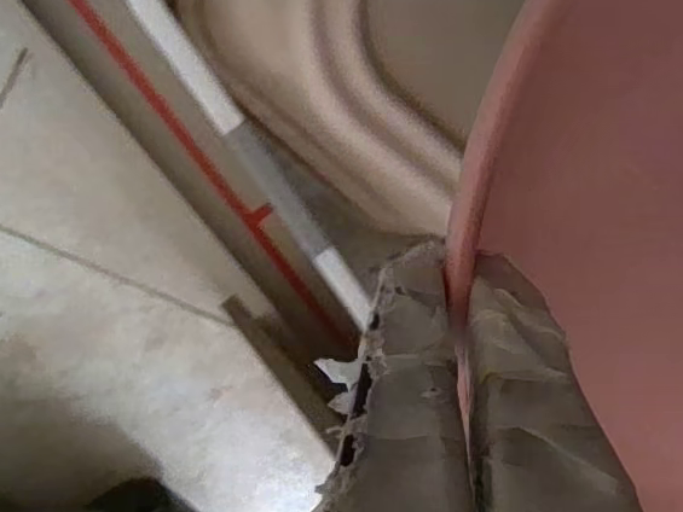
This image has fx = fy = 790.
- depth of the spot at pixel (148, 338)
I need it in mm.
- 689 mm
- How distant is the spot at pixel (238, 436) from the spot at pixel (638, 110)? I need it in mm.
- 649 mm
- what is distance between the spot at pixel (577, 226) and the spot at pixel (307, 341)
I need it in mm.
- 447 mm
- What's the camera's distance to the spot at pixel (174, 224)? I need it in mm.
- 669 mm
